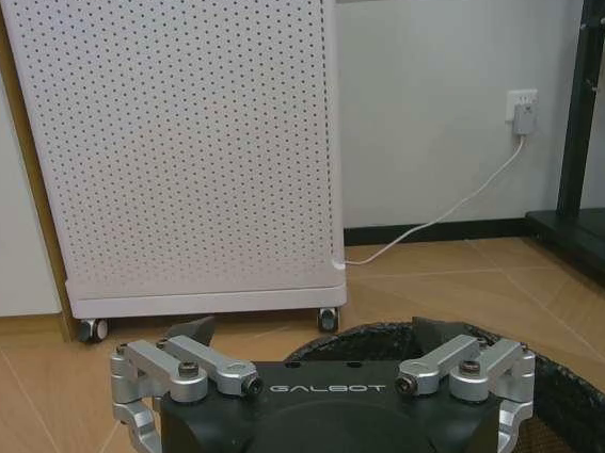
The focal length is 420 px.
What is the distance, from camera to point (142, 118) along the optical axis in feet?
2.370

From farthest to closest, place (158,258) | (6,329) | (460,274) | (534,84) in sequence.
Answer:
(534,84) → (460,274) → (6,329) → (158,258)

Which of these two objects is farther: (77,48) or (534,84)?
(534,84)

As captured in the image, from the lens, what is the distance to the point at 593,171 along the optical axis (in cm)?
125.7

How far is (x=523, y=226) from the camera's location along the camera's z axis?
1.296 m

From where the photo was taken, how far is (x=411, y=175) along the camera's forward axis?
1.255m

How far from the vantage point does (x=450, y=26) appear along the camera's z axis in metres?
1.132

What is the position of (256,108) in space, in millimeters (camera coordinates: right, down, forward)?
(-79, -203, 719)

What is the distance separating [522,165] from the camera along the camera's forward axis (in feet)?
4.100

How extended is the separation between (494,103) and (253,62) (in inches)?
31.54

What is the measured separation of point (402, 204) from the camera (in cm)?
128.1

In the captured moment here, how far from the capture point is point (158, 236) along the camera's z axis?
78.6 centimetres

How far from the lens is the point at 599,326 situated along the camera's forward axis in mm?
815

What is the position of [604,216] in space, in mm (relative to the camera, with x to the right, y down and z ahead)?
(832, -26, 1169)

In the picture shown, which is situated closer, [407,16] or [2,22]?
[2,22]

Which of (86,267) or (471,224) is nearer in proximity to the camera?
(86,267)

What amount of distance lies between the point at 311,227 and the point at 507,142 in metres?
0.769

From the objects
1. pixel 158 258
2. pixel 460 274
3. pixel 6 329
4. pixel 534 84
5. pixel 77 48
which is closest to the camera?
pixel 77 48

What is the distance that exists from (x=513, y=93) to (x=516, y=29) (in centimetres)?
16.5

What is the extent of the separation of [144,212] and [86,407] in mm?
342

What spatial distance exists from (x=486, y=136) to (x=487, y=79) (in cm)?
15.9

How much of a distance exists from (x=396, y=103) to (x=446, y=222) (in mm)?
392

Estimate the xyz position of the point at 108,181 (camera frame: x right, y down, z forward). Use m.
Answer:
(-0.354, -0.081, 0.755)
